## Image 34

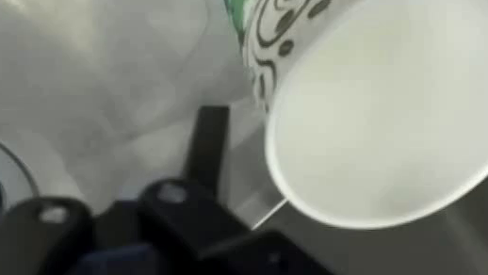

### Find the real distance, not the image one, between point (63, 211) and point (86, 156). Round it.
Approximately 0.21 m.

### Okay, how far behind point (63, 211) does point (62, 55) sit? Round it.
My estimate is 0.17 m.

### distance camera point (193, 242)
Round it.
It's roughly 0.11 m from the lens.

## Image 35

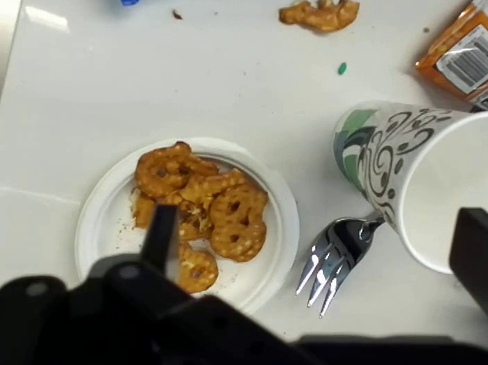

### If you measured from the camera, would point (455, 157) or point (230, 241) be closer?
Point (455, 157) is nearer the lens.

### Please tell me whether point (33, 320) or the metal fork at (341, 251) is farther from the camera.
The metal fork at (341, 251) is further away.

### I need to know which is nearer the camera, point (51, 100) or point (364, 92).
Pretty sure it's point (51, 100).

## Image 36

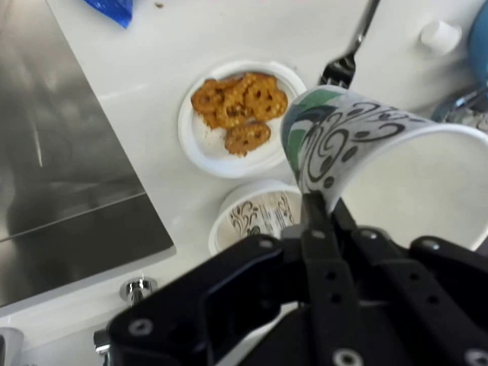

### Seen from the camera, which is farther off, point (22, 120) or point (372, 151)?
Point (22, 120) is farther.

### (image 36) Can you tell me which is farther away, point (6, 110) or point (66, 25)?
Farther: point (6, 110)

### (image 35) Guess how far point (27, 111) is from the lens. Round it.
Point (27, 111) sits about 0.31 m away.

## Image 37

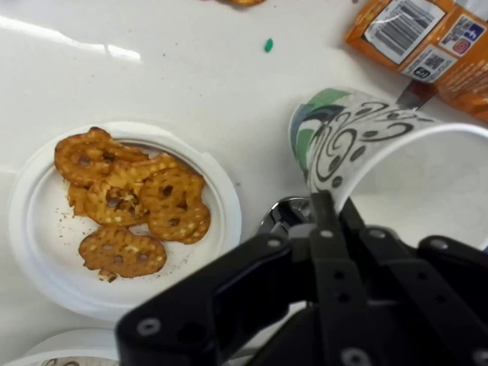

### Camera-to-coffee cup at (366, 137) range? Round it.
About 0.16 m.

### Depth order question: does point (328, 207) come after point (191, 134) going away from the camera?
nope

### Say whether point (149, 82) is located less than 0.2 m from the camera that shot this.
nope

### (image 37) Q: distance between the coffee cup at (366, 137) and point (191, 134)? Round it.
Somewhere around 0.14 m.

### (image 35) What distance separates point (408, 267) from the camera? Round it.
Roughly 0.42 m from the viewpoint.

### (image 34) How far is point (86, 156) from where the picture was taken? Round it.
I'd say 0.32 m.

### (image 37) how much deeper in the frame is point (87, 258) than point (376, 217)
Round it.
Roughly 0.06 m.

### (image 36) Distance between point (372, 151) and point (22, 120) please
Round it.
roughly 0.53 m

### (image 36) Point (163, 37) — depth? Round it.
0.36 m.

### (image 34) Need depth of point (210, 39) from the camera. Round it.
That's 0.30 m.

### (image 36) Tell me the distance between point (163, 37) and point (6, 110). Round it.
Straight line: 0.29 m.

